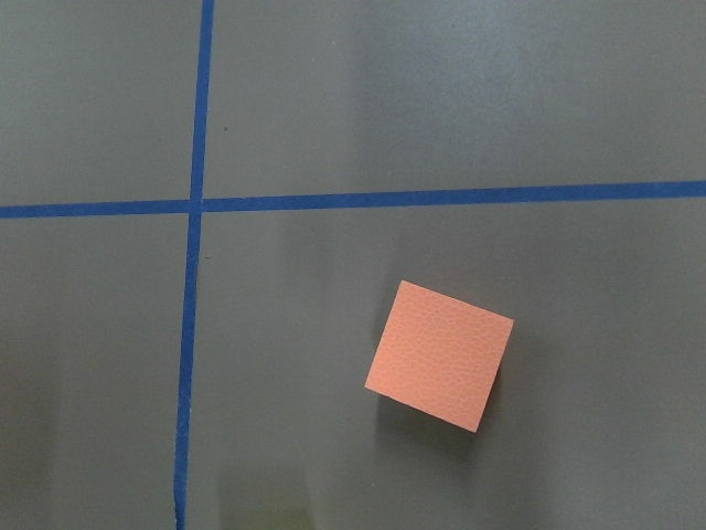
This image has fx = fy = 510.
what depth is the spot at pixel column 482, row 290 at Close to 30.4 cm.
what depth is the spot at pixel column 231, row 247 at Close to 33.8 cm.
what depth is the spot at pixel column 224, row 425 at Close to 32.6 cm.
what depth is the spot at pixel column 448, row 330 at Close to 24.5 cm.
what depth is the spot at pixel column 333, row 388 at Close to 31.5 cm.
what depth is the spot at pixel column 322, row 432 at Close to 31.4 cm.
